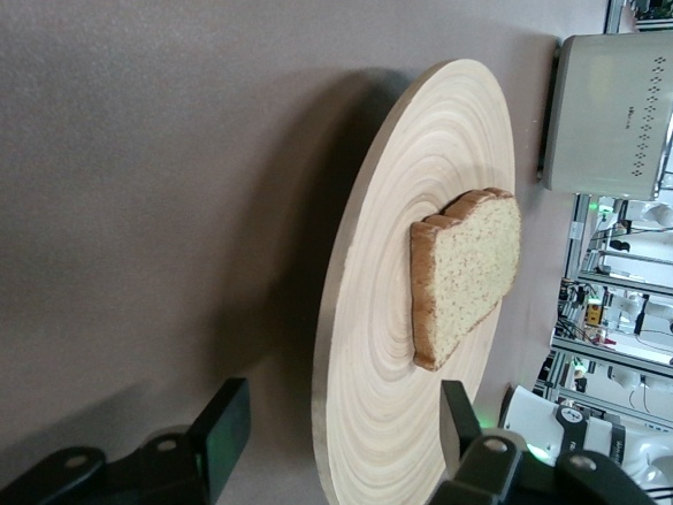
> A stop to keep the toast @ (466, 269) from being shoved away by the gripper should go on which side of the toast @ (466, 269), left or right, in the camera's view?
Right
> Which direction, left or right, would you tug the toast @ (466, 269) to get it farther from the middle of the image?
Right
